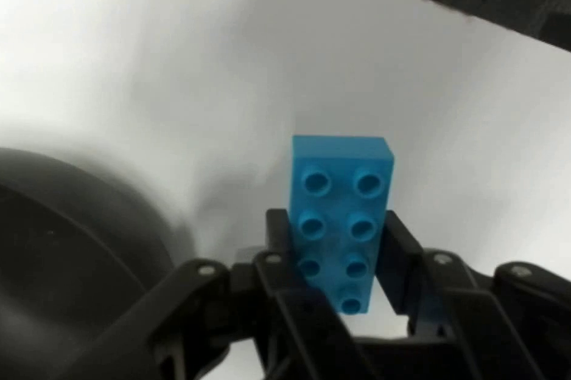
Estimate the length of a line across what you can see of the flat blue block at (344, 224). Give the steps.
Real size: about 3.2 cm
Edges: (288, 221), (382, 227)
Apparent size = sqrt((382 - 288)^2 + (227 - 221)^2) = 94 px
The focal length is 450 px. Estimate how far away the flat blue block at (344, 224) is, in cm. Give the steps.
Depth = focal length * real size / apparent size = 450 * 3.2 / 94 = 15.3 cm
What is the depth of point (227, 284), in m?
0.12
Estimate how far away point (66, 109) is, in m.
0.20
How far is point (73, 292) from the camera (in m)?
0.25
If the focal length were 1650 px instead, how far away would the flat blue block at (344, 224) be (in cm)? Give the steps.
Depth = focal length * real size / apparent size = 1650 * 3.2 / 94 = 56.2 cm
